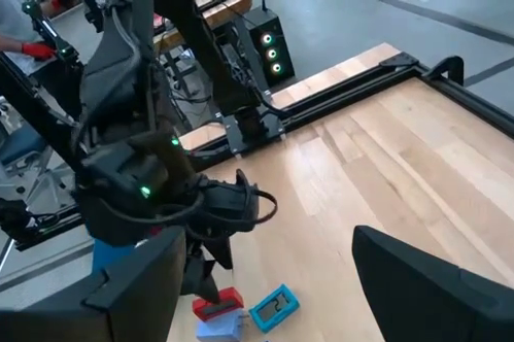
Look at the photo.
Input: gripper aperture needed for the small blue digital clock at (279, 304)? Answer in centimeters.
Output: The small blue digital clock at (279, 304) has a width of 3.6 cm.
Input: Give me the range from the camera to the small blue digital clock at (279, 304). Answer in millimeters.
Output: The distance between the lens and the small blue digital clock at (279, 304) is 459 mm.
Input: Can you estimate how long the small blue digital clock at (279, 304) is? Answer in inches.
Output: At full length, the small blue digital clock at (279, 304) measures close to 2.5 in.
